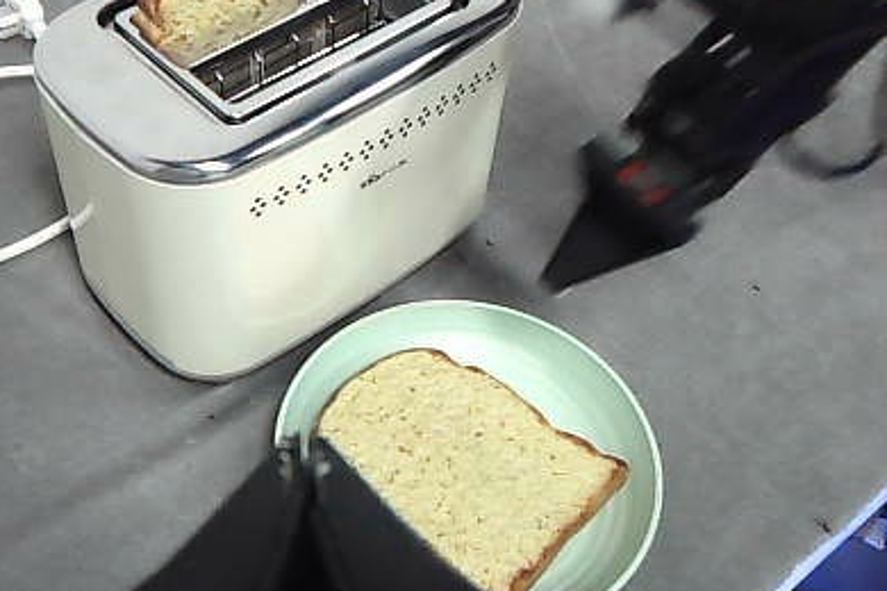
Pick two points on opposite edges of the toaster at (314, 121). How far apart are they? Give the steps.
Real size ~ 25.8 cm
Opposite edges: (71, 225), (511, 38)
Size in pixels = sqrt((511 - 71)**2 + (225 - 38)**2) = 478 px
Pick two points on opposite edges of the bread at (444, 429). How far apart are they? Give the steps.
Real size ~ 13.7 cm
Opposite edges: (373, 366), (568, 540)
Size in pixels = sqrt((568 - 373)**2 + (540 - 366)**2) = 261 px
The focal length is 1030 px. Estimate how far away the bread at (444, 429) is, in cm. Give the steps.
Distance = focal length * real size / size in pixels = 1030 * 13.7 / 261 = 54.1 cm
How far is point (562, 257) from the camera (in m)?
0.54
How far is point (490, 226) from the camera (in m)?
0.67
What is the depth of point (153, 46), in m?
0.51
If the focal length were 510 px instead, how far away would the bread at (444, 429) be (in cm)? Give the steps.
Distance = focal length * real size / size in pixels = 510 * 13.7 / 261 = 26.8 cm
